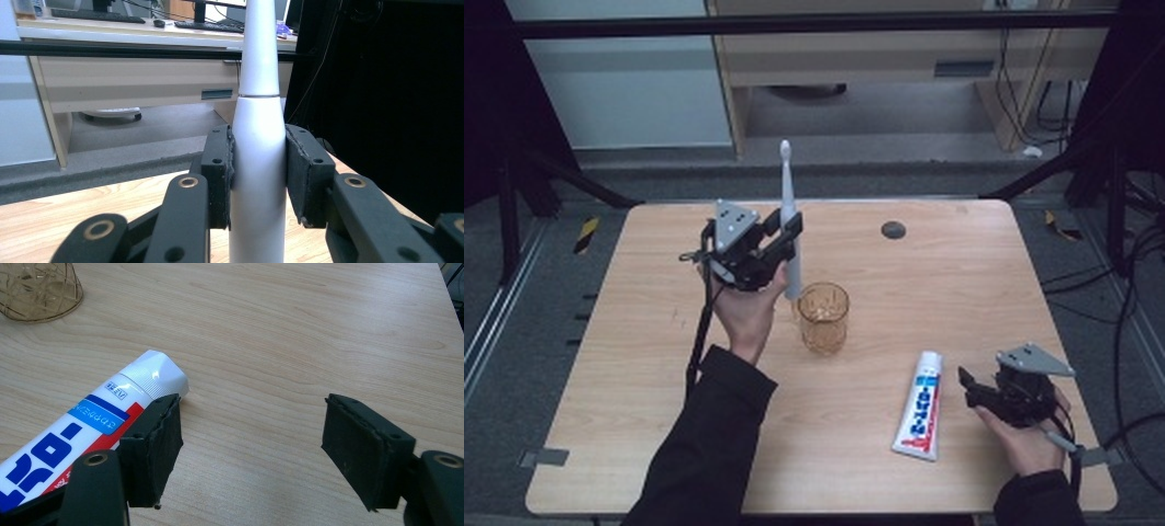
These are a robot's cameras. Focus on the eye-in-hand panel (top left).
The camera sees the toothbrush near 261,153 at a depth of 92 mm.
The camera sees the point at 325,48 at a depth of 1209 mm.
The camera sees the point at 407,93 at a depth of 1032 mm.
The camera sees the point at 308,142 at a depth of 88 mm.
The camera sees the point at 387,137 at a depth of 1142 mm.
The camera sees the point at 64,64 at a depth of 1053 mm.
